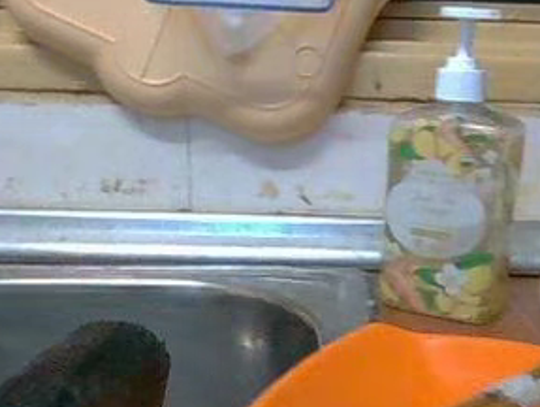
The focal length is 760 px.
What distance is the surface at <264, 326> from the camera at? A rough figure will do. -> about 18 inches
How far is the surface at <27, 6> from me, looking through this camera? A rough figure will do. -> about 22 inches
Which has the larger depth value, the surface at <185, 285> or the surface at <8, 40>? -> the surface at <8, 40>
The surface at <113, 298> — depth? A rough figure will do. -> about 20 inches
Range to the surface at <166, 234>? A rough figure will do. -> about 22 inches
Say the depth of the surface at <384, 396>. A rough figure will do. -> about 9 inches
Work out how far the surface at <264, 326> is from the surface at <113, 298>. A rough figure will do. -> about 4 inches
